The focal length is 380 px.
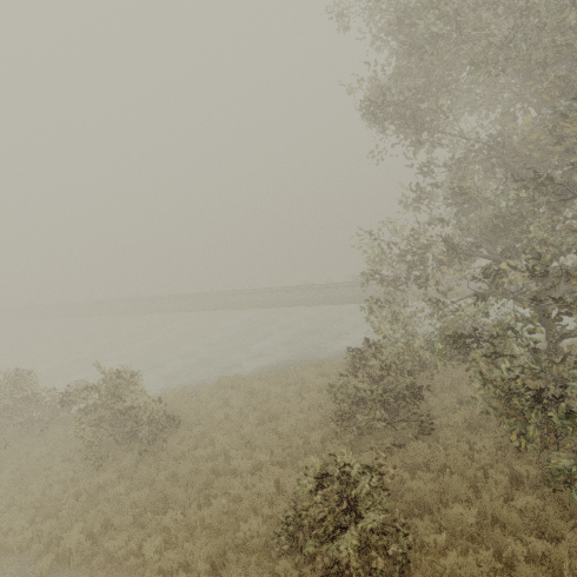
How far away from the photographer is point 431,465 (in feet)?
35.3

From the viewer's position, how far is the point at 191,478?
10984mm

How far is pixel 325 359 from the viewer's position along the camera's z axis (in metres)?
20.0

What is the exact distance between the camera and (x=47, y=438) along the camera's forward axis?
14684 mm

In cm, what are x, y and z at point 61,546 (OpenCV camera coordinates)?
(-562, 639, 930)

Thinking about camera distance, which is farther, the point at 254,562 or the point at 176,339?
the point at 176,339

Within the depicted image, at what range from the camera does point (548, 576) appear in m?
7.05

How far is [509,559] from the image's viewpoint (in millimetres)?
8055

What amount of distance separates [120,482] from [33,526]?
7.68 feet

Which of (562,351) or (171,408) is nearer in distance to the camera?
(562,351)

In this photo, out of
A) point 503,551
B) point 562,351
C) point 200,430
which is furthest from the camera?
point 200,430

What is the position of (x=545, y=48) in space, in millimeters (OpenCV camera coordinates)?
(5386, -5033, 7968)

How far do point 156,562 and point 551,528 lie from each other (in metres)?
8.95

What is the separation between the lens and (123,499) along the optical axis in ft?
34.3

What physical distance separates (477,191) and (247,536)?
1085 centimetres

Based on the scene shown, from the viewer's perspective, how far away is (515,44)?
8.40m

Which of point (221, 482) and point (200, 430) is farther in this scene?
point (200, 430)

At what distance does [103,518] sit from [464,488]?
9.40 meters

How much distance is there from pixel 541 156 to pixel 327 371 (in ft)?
38.3

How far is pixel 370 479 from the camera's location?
7.24m

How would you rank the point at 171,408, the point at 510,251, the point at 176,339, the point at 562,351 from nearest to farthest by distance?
the point at 562,351 < the point at 510,251 < the point at 171,408 < the point at 176,339

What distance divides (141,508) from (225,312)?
24.1 metres
